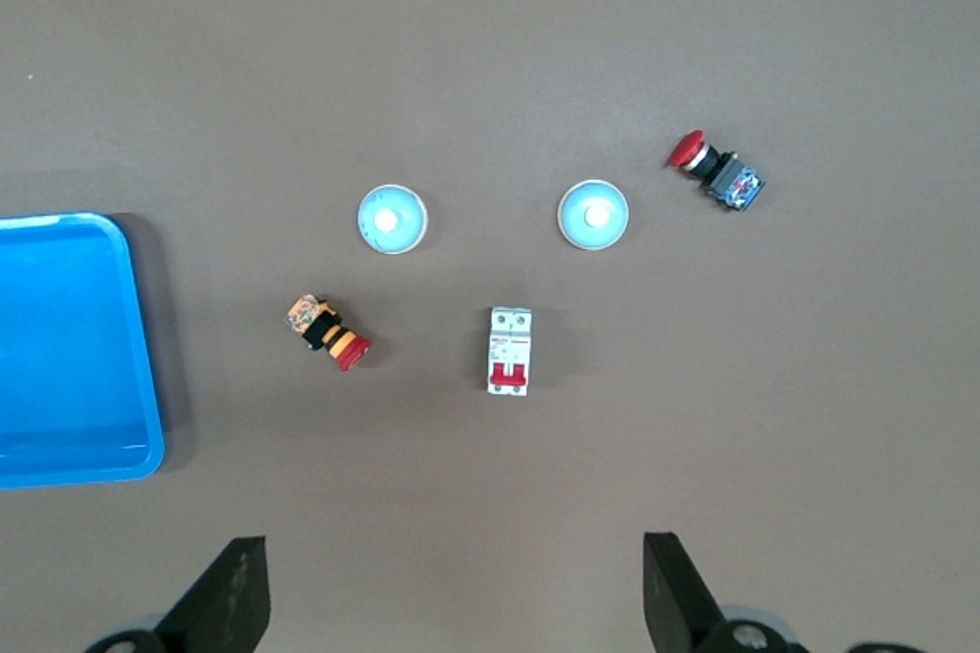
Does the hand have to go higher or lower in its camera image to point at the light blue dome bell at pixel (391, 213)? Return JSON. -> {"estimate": "up"}
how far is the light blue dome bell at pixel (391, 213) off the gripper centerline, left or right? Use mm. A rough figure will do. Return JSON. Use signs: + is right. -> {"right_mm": -78}
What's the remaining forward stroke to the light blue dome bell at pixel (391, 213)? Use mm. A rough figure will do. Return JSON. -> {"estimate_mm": 414}
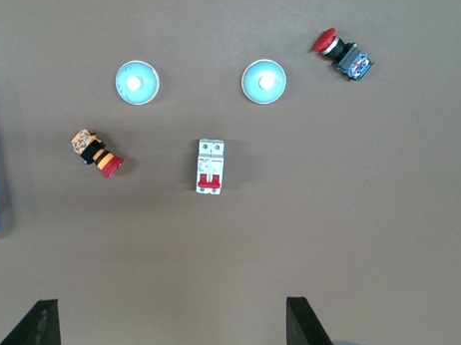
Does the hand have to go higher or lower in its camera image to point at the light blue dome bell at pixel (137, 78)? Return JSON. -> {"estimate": "up"}
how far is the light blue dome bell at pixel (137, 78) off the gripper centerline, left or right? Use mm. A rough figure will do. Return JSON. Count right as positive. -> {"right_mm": -70}
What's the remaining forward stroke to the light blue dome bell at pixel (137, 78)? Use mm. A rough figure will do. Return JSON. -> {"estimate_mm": 392}
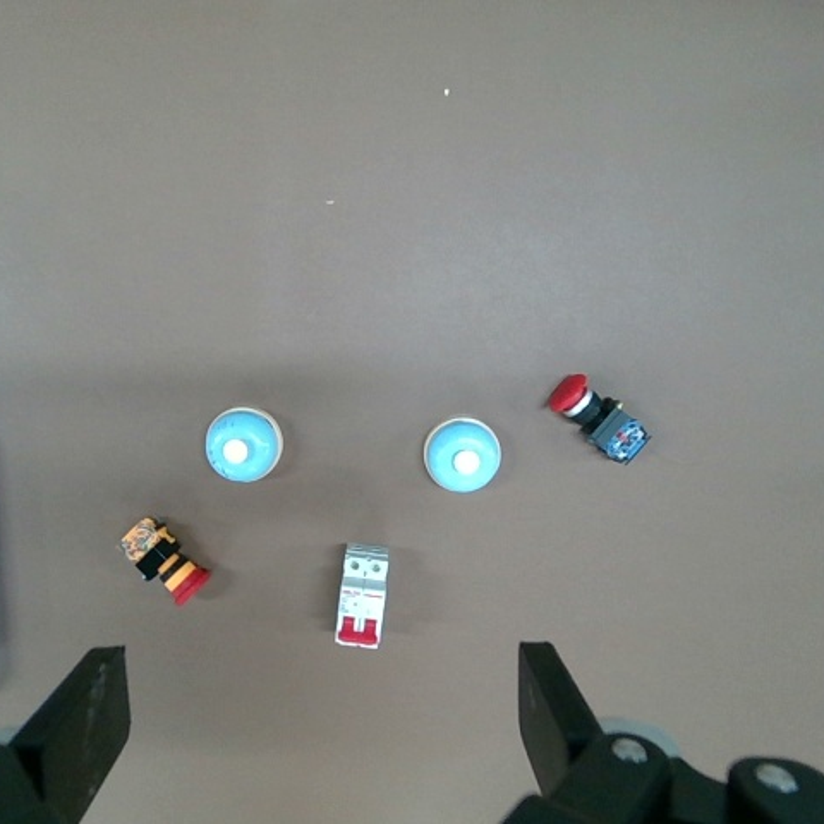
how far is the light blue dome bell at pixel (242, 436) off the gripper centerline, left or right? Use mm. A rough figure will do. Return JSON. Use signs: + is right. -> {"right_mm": -85}
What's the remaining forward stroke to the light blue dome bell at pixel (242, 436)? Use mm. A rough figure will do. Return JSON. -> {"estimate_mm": 376}
